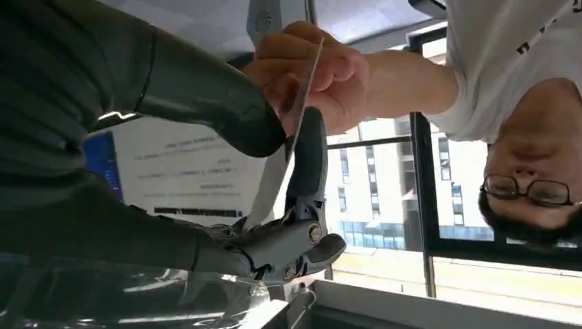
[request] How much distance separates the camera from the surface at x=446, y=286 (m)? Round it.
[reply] About 3.26m from the camera.
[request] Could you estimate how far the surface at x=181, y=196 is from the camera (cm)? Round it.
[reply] It's 413cm away.
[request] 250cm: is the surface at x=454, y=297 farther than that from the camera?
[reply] Yes
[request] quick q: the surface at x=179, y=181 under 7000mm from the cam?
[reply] Yes
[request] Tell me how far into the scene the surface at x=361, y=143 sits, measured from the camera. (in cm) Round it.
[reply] Its depth is about 384cm.
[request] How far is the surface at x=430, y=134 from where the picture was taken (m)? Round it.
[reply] Maybe 3.19m.
